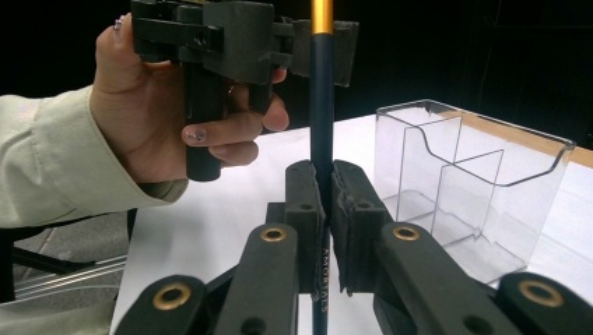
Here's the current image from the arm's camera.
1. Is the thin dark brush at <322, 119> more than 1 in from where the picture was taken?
yes
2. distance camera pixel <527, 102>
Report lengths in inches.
50.6 in.
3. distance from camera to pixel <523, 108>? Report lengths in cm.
130.0 cm from the camera.
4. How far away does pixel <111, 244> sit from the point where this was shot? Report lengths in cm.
Approximately 129.6 cm.
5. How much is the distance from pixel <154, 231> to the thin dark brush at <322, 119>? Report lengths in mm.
Roughly 269 mm in a straight line.
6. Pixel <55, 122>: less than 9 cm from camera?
no
